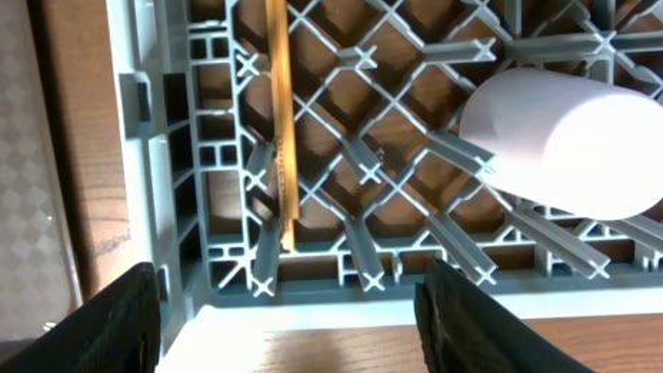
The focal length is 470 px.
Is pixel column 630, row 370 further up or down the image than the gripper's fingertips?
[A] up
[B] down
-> [B] down
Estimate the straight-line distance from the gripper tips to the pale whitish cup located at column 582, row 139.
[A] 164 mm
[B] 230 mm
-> [A] 164 mm
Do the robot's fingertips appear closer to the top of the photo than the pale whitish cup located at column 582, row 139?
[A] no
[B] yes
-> [A] no
